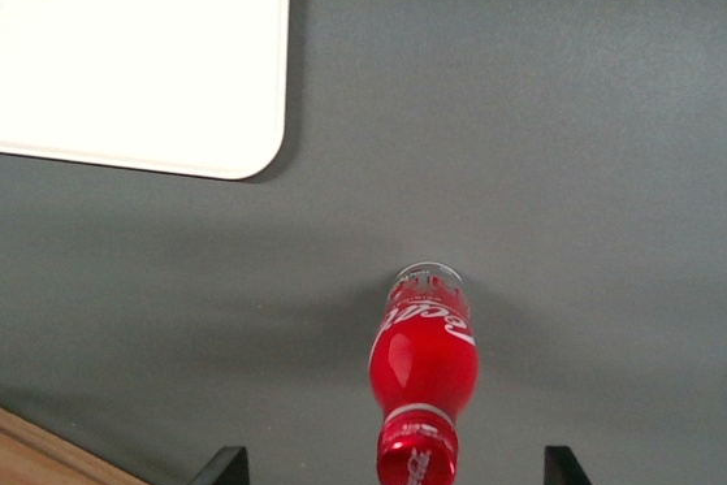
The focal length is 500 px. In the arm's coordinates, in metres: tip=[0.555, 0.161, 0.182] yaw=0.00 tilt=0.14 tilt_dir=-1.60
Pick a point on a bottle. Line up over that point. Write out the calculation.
Bottle: pixel (423, 355)
Where the gripper would land: (393, 431)
Offset right in the picture ~ 0.010 m
Offset up in the picture ~ 0.008 m
Picture right, in the arm's axes = (cos(yaw), sin(yaw)) = (cos(0.00), sin(0.00)) = (1.000, 0.000)
Picture up, in the arm's axes = (-sin(yaw), cos(yaw)) = (0.000, 1.000)
Move = offset right * picture right + offset up * picture up = 0.010 * (1.000, 0.000) + 0.008 * (0.000, 1.000) = (0.010, 0.008) m
New position = tip + move = (0.555, 0.161) + (0.010, 0.008) = (0.565, 0.169) m
Length of the move = sqrt(0.010**2 + 0.008**2) = 0.013 m
Already lined up (within 0.02 m)? 0.013 < 0.02, so yes
